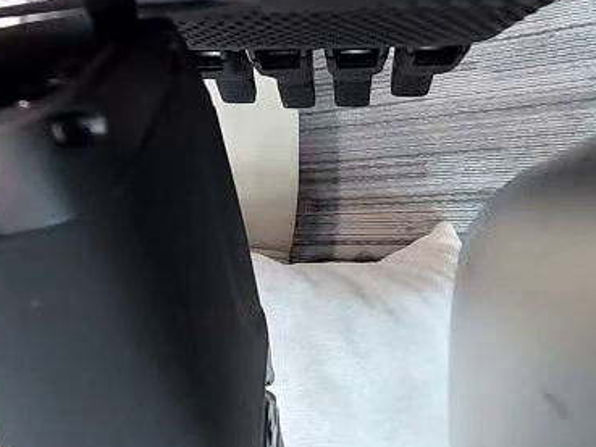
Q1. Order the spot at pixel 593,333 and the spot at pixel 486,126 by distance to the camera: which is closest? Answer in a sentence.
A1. The spot at pixel 593,333 and the spot at pixel 486,126 differ in depth, and the closer of them is the spot at pixel 593,333.

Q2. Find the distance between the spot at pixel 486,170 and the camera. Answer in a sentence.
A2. The z-distance from the camera to the spot at pixel 486,170 is 63 cm.

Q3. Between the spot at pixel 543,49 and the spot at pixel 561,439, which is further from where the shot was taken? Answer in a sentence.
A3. Of the spot at pixel 561,439 and the spot at pixel 543,49, the more distant from the viewpoint is the spot at pixel 543,49.

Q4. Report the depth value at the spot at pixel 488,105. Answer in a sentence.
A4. The spot at pixel 488,105 has a depth from the camera of 64 cm.

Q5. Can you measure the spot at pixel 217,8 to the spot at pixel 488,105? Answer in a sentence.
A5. The spot at pixel 488,105 lies at a distance from the spot at pixel 217,8 of about 65 cm.

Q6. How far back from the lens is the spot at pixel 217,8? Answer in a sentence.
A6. The spot at pixel 217,8 appears at a camera distance of 6 cm.

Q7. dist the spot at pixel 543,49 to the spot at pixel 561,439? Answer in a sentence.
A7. The segment joining the spot at pixel 543,49 and the spot at pixel 561,439 has a length of 66 cm.

